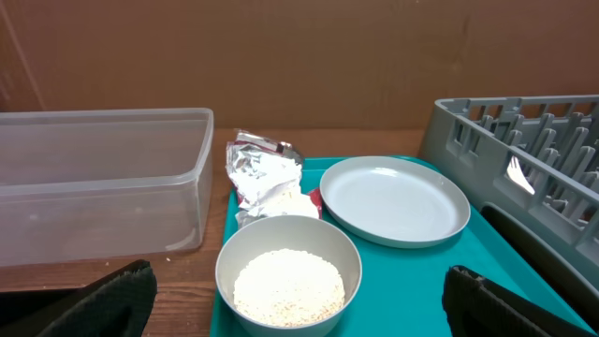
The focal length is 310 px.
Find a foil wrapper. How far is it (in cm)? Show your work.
Position in the image: (265, 160)
Edges: (233, 183), (301, 169)
Span in the image = √((301 - 233)² + (183 - 169)²) = 69 px
Physical span ≈ 8.7 cm
Distance from the camera = focal length · physical span / span in the image = 310 · 8.7 / 69 = 39.1 cm
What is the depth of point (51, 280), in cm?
28.4
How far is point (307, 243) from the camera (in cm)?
30.2
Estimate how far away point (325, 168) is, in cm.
47.3
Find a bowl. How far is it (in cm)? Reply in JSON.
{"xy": [292, 232], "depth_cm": 30.3}
